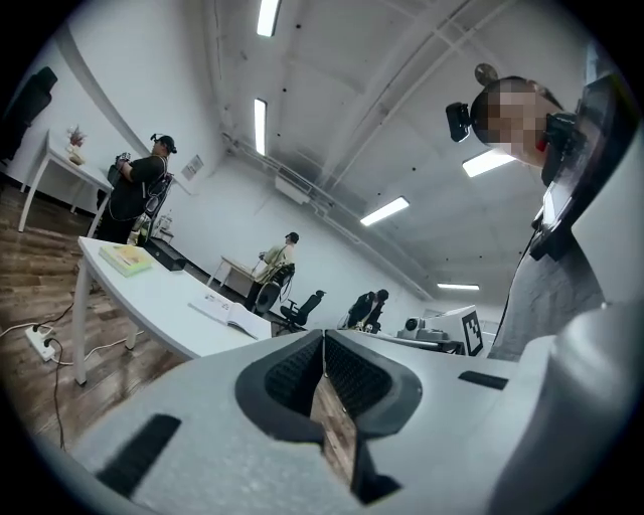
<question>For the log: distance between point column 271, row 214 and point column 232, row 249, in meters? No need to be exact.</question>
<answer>Roughly 1.32 m in a straight line.</answer>
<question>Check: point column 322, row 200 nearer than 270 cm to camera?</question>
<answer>nope</answer>
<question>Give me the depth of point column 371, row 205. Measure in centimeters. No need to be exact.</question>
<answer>I'd say 371 cm.</answer>
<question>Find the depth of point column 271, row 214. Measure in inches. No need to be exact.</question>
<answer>Point column 271, row 214 sits about 149 in away.</answer>
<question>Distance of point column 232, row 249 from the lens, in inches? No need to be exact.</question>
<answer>About 135 in from the camera.</answer>
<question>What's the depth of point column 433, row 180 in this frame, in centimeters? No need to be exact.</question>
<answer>The depth is 221 cm.</answer>
